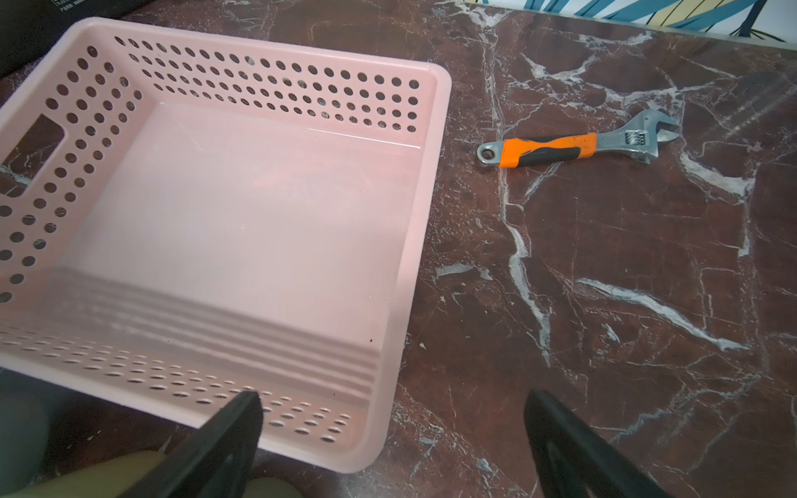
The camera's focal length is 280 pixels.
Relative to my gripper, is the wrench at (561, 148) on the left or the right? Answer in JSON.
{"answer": "right"}

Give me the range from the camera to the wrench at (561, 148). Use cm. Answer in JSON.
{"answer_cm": 27.3}

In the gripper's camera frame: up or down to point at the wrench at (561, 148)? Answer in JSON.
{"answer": "up"}

